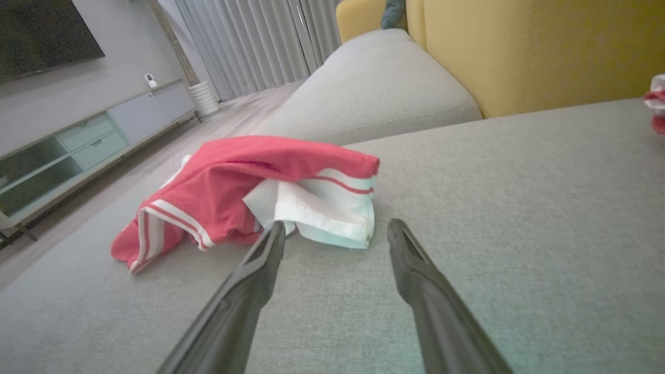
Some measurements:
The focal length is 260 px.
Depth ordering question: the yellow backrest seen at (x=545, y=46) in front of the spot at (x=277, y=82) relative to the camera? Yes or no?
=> Yes
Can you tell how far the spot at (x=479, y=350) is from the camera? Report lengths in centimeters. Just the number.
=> 5.9
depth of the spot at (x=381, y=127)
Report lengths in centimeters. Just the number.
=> 53.7
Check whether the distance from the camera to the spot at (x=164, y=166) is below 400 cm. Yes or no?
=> Yes
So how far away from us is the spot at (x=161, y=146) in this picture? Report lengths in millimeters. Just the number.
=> 2527
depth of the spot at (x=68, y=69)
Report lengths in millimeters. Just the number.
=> 1987
